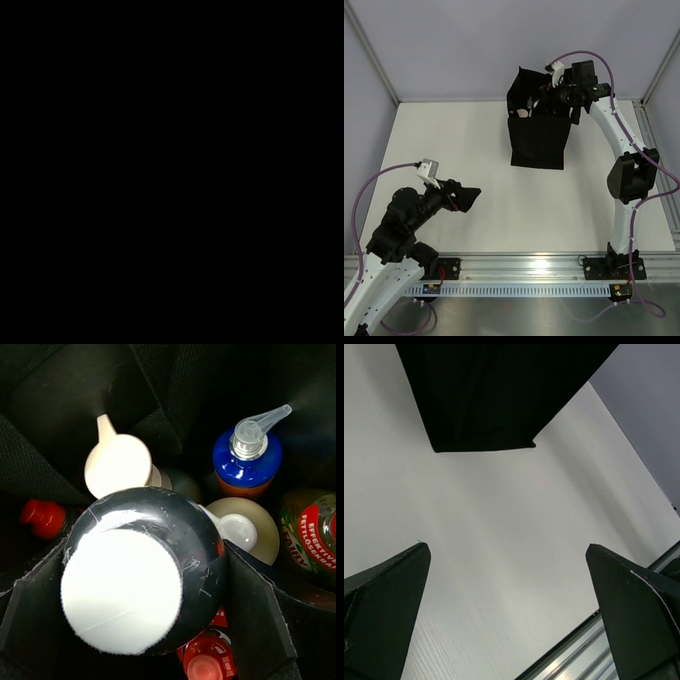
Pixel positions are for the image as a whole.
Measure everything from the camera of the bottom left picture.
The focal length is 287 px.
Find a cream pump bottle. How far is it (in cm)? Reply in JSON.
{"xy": [118, 464], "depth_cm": 18.0}
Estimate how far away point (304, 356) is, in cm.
14.9
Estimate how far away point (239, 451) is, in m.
0.212
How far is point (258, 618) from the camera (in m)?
0.091
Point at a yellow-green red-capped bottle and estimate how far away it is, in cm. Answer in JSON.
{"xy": [327, 537], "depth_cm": 17.7}
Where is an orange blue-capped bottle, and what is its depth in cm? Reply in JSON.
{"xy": [247, 460], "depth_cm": 21.7}
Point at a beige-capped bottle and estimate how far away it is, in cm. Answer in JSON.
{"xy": [251, 531], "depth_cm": 19.6}
